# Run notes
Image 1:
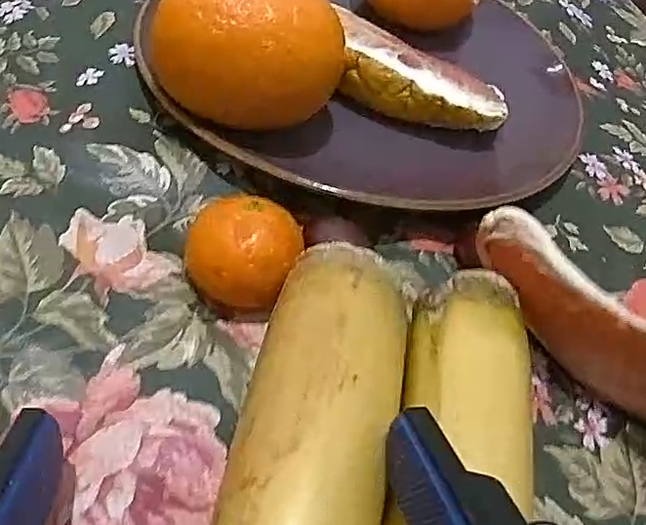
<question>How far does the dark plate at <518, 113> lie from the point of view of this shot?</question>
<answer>24.8 cm.</answer>
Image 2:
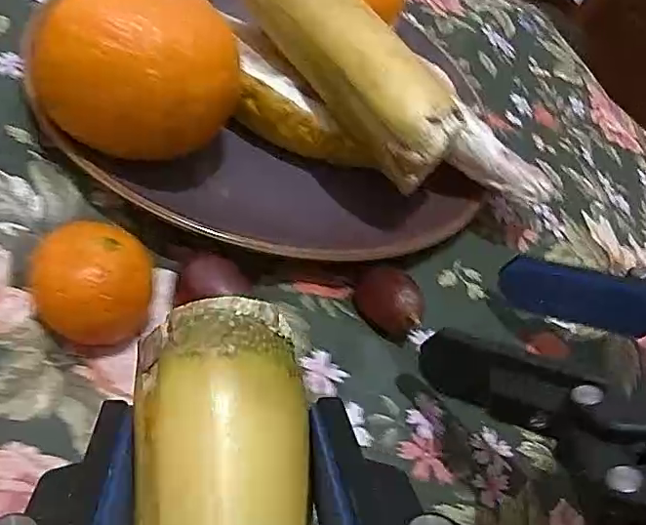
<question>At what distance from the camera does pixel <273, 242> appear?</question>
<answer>17.4 cm.</answer>
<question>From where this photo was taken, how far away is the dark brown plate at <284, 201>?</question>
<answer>20.4 cm.</answer>
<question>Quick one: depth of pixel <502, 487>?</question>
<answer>15.9 cm.</answer>
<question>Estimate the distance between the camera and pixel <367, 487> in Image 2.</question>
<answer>8.9 cm.</answer>
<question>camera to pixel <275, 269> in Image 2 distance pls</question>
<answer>18.6 cm.</answer>
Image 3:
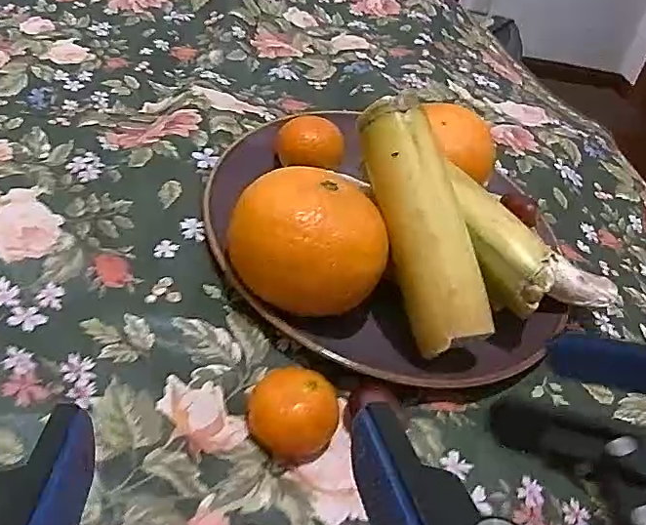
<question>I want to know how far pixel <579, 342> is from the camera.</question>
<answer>20.3 cm.</answer>
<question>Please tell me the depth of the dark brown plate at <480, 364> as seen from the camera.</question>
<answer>25.7 cm.</answer>
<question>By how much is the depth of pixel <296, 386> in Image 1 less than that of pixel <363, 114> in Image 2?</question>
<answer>6.6 cm.</answer>
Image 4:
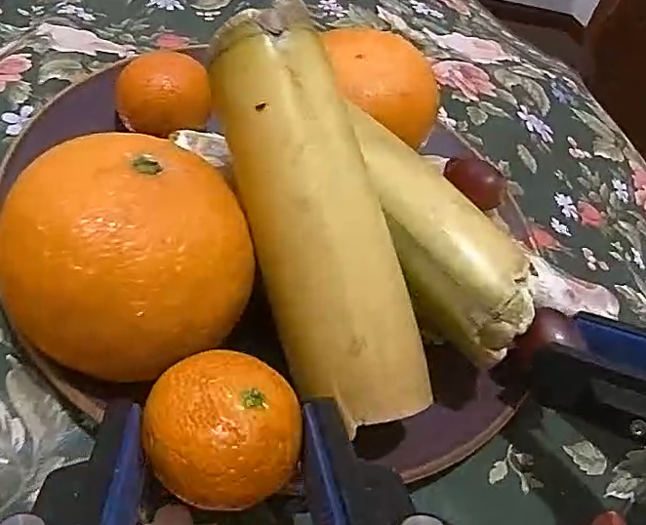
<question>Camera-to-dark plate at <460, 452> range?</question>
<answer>15.6 cm.</answer>
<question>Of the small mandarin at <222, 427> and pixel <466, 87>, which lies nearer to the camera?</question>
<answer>The small mandarin at <222, 427>.</answer>
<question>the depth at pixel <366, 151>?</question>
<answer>16.8 cm.</answer>
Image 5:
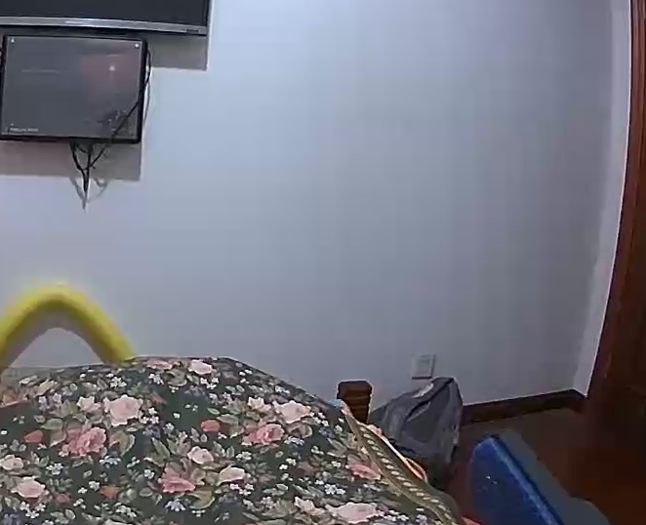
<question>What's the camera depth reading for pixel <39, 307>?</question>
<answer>154.0 cm.</answer>
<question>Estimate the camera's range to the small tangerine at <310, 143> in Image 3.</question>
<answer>31.3 cm.</answer>
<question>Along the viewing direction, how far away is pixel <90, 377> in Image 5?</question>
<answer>85.6 cm.</answer>
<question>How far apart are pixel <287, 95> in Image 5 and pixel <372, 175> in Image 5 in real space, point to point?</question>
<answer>37.3 cm.</answer>
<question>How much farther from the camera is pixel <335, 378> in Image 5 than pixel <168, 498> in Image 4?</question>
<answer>184.6 cm.</answer>
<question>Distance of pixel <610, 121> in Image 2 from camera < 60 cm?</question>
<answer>Yes.</answer>
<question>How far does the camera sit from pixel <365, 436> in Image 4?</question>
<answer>16.0 cm.</answer>
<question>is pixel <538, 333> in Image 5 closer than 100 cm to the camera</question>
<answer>No.</answer>
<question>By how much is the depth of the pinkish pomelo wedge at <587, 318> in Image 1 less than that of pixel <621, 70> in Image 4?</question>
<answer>184.2 cm.</answer>
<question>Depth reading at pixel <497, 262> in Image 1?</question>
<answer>16.9 cm.</answer>
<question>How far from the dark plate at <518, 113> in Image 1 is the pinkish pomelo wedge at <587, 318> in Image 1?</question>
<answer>12.2 cm.</answer>
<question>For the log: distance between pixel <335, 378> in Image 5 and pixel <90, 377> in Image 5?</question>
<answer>121.5 cm.</answer>
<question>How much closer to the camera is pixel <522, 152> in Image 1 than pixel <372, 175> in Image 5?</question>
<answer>166.2 cm.</answer>
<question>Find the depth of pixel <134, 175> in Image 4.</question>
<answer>13.1 cm.</answer>
